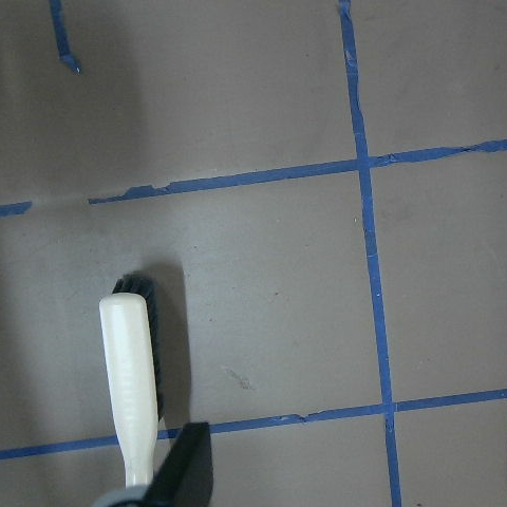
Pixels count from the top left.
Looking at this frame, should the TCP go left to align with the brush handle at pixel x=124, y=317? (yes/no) Yes.
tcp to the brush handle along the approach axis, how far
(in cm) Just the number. 24.3
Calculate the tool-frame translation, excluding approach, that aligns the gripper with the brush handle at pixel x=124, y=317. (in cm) left 17.4; down 2.2
